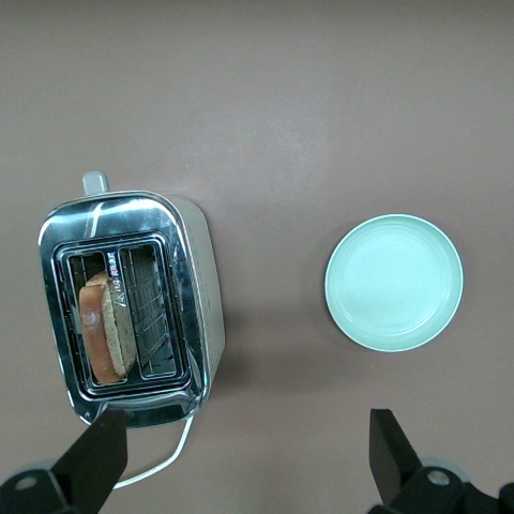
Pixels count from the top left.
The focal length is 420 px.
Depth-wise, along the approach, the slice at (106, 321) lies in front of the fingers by 22.4 cm.
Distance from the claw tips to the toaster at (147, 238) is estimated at 29.1 cm.
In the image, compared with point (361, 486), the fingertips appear higher.
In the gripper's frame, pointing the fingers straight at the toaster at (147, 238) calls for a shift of 11.9 cm to the left and 6.3 cm up.
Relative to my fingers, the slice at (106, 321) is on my left.
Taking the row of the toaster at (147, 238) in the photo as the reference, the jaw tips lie below it.
